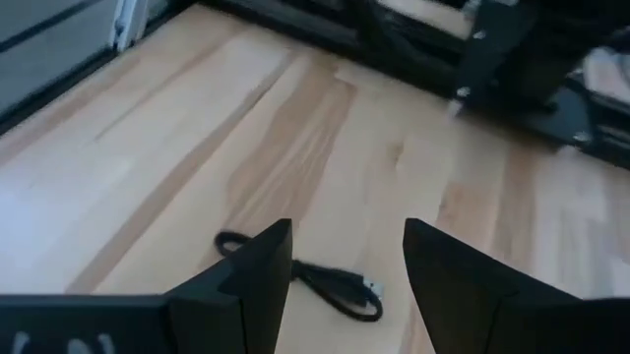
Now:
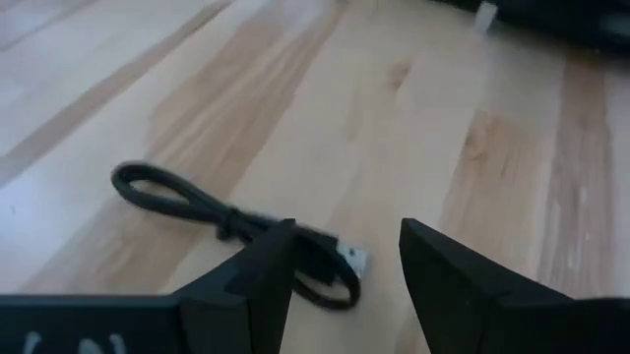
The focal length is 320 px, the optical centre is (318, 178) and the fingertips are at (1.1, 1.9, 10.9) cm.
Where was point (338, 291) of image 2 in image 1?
[370, 310]
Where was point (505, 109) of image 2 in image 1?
[467, 180]
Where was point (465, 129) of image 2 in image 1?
[440, 195]
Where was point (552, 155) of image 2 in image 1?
[496, 215]
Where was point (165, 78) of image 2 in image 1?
[232, 155]
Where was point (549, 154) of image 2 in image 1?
[494, 214]
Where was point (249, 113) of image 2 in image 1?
[295, 185]
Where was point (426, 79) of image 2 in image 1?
[414, 156]
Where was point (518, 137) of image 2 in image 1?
[475, 201]
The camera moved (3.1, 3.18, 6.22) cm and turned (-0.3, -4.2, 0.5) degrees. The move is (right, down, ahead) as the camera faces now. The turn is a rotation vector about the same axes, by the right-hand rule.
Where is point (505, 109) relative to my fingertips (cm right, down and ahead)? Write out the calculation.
Same point in image 1: (467, 180)
Lens distortion: small
Corrected for the turn = (467, 180) rotated by (0.3, 4.2, -0.5) degrees = (497, 177)
Disparity in y = 177 - 109 = 68 px
Pixels from centre = 177 - 178 = -1 px
Depth = (focal length * move down - pixels from centre * move ahead) / disparity = (320 * 3.18 - (-1) * 6.22) / 68 = (1017.6 - (-6.22)) / 68 = 1023.82 / 68 = 15.1 cm
Right of the camera = (x - centre x) * depth / focal length = (505 - 318) * 15.1 / 320 = 8.8 cm
Down from the camera = (y - centre y) * depth / focal length = (109 - 178) * 15.1 / 320 = -3.3 cm
From the fingertips = (right, down, depth) - fingertips = (8.8, -3.3, 15.1) - (1.1, 1.9, 10.9) = (7.7, -5.2, 4.2) cm
Between the fingers? no
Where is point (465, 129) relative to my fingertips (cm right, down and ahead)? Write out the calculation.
Same point in image 1: (440, 195)
Lens distortion: small
Corrected for the turn = (440, 195) rotated by (0.3, 4.2, -0.5) degrees = (468, 193)
Disparity in y = 193 - 129 = 64 px
Pixels from centre = 193 - 178 = 15 px
Depth = (focal length * move down - pixels from centre * move ahead) / disparity = (320 * 3.18 - 15 * 6.22) / 64 = (1017.6 - 93.3) / 64 = 924.3 / 64 = 14.4 cm
Right of the camera = (x - centre x) * depth / focal length = (465 - 318) * 14.4 / 320 = 6.6 cm
Down from the camera = (y - centre y) * depth / focal length = (129 - 178) * 14.4 / 320 = -2.2 cm
From the fingertips = (right, down, depth) - fingertips = (6.6, -2.2, 14.4) - (1.1, 1.9, 10.9) = (5.5, -4.1, 3.5) cm
Between the fingers? no
